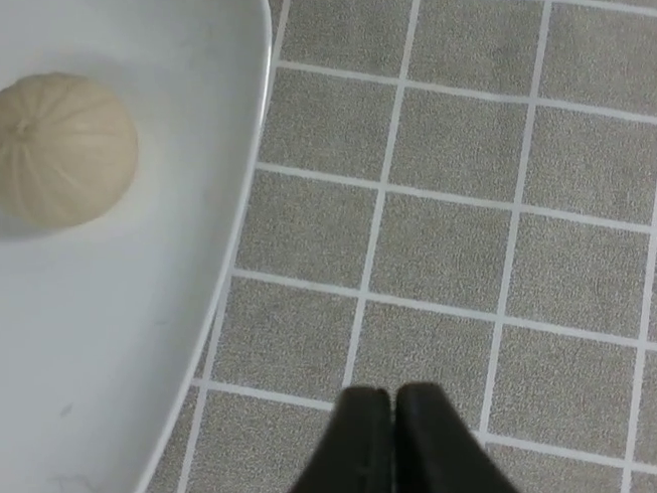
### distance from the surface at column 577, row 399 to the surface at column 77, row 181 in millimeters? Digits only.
184

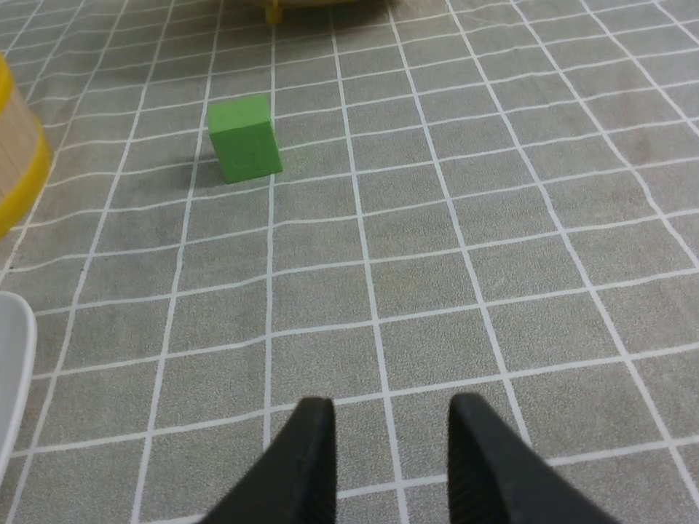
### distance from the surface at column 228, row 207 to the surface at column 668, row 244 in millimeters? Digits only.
233

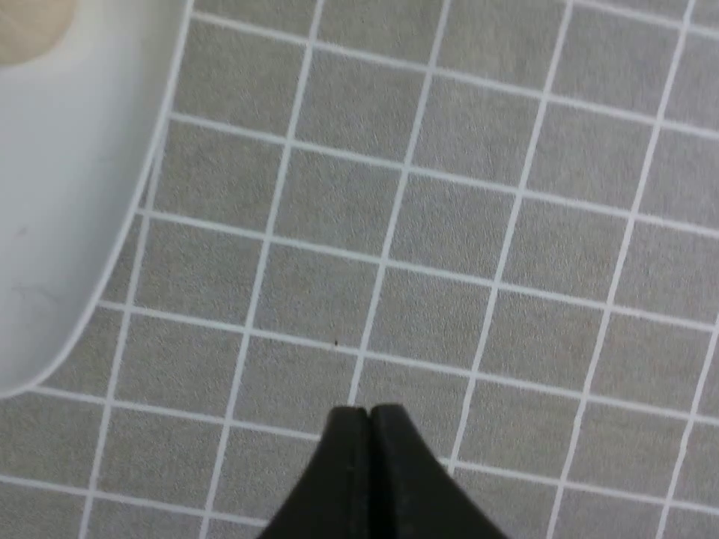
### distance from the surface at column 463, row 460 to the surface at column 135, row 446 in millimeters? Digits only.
139

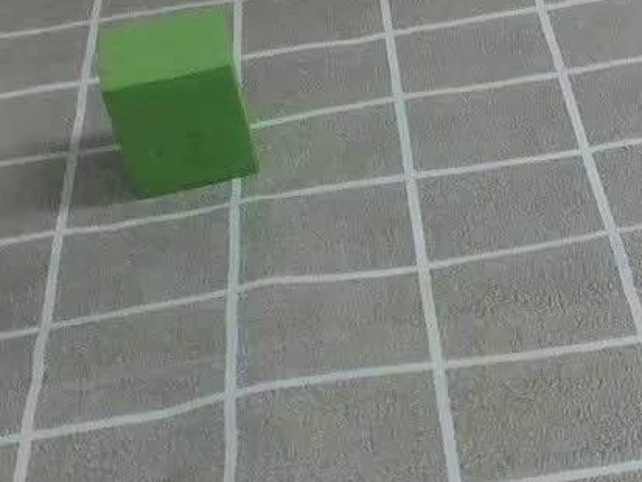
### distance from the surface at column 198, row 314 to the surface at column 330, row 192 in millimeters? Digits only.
57

